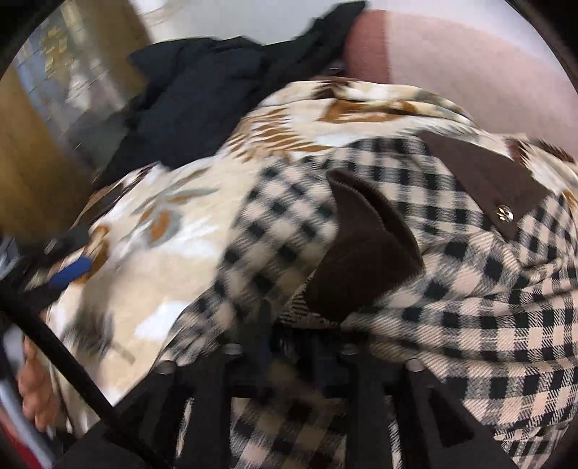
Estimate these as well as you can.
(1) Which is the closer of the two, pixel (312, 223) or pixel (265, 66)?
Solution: pixel (312, 223)
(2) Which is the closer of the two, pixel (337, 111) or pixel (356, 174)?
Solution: pixel (356, 174)
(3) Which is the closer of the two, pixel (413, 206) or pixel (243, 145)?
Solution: pixel (413, 206)
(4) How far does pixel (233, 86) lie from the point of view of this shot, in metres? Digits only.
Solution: 0.277
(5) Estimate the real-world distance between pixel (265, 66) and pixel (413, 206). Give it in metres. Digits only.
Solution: 0.342
